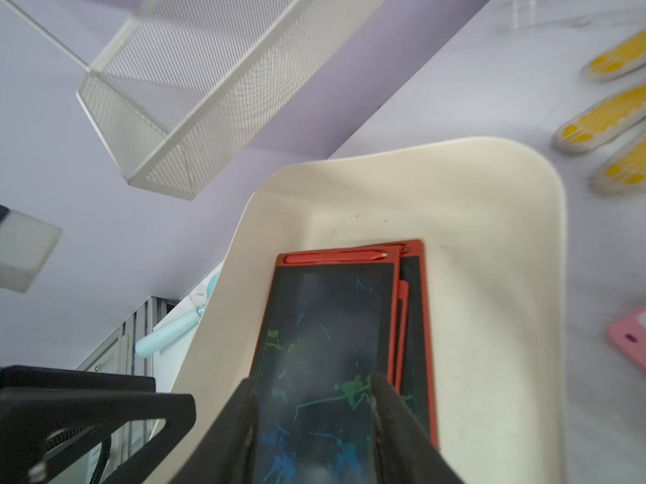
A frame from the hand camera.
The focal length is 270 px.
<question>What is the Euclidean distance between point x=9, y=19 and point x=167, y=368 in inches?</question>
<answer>approximately 14.4 in</answer>
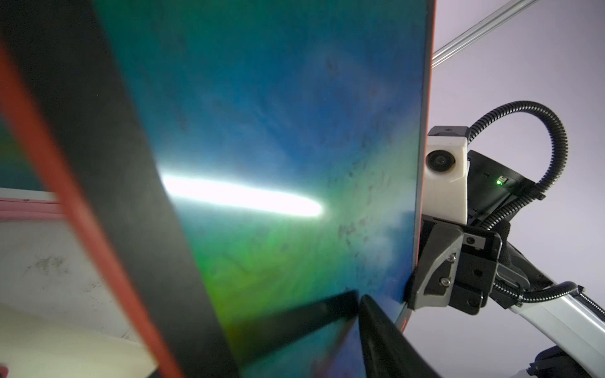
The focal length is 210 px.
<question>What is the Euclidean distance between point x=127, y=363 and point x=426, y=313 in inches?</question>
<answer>approximately 31.4 in</answer>
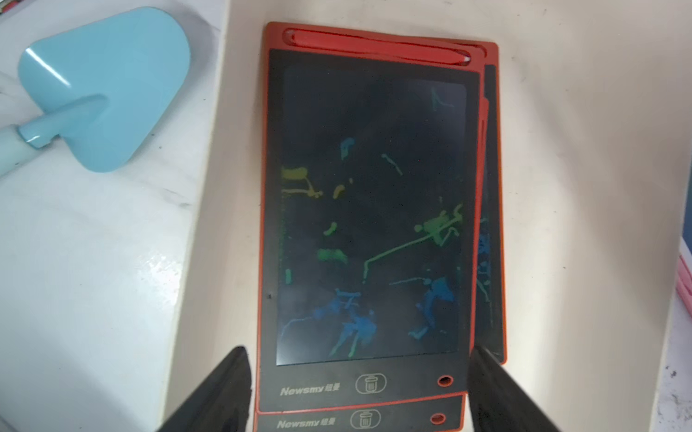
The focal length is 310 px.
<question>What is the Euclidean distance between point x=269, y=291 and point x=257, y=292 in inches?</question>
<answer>approximately 0.7 in</answer>
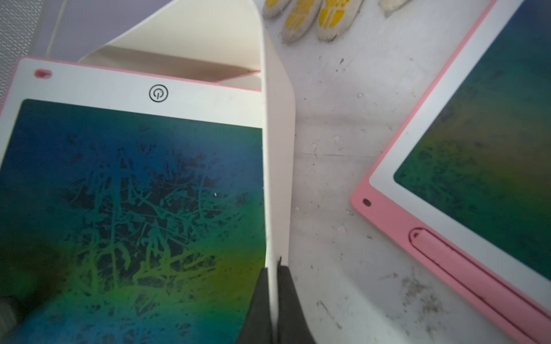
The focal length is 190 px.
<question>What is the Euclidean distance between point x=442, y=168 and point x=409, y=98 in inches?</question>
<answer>approximately 1.6 in</answer>
